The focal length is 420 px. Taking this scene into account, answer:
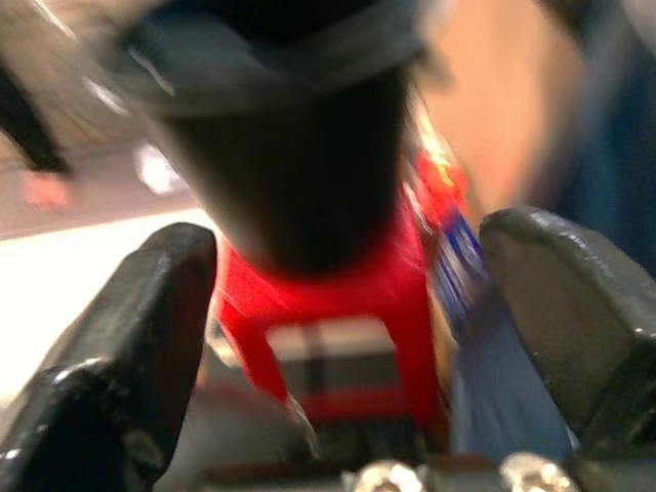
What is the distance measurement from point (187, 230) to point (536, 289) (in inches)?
2.84

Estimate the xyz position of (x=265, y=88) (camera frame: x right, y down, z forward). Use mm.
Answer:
(-38, -92, 251)

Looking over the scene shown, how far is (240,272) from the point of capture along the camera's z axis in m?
0.500

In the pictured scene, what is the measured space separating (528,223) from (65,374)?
0.084 m

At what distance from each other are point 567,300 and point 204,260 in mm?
70

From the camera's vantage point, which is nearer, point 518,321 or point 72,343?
point 72,343

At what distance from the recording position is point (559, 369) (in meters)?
0.077

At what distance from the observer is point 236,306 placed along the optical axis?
0.486 metres

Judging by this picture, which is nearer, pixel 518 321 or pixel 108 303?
pixel 108 303

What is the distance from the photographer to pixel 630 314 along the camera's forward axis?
2.39 inches

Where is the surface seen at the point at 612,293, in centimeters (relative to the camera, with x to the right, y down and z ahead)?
(4.4, 0.8, 6.4)

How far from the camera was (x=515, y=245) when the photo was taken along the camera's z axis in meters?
0.088

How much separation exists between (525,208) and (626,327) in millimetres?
34

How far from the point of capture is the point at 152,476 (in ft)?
0.219

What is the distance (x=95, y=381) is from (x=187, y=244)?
3.2 cm

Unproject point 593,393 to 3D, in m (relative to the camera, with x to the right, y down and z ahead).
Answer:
(0.044, 0.025, 0.068)

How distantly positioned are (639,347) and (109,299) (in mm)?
79

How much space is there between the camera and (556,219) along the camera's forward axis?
0.266ft

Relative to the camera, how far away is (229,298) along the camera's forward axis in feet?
1.608

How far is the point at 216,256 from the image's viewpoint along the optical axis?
0.096 meters
